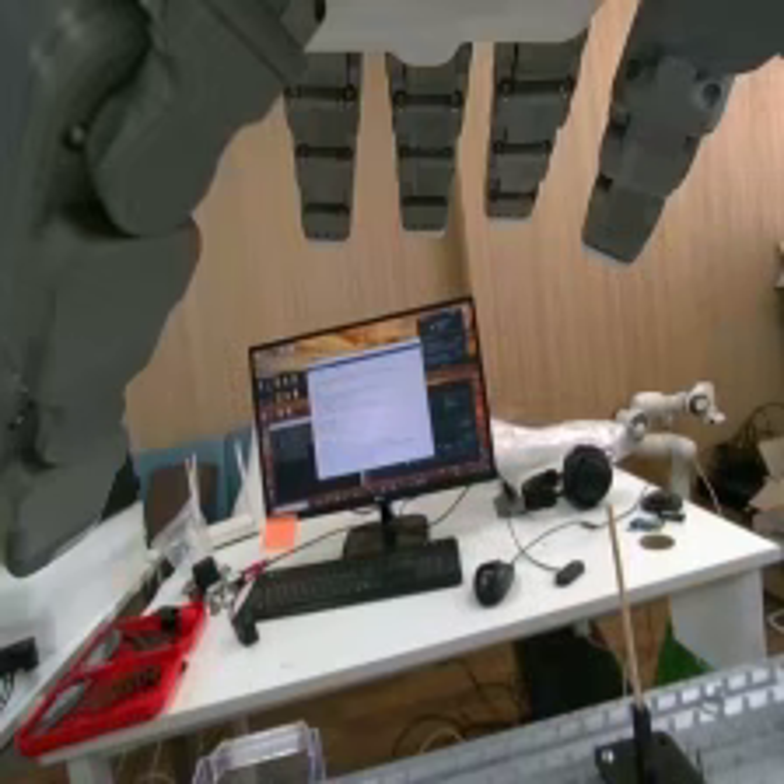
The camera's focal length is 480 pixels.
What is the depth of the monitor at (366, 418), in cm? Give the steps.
Real span ≈ 51.3 cm
Edge pixels: (260, 433), (485, 402)
Span in the image = √((485 - 260)² + (433 - 402)²) = 227 px
Distance from the camera = focal length × real span / span in the image = 480 × 51.3 / 227 = 108.5 cm
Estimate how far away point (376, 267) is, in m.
2.629
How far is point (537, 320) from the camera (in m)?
2.512
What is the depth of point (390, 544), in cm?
104.8
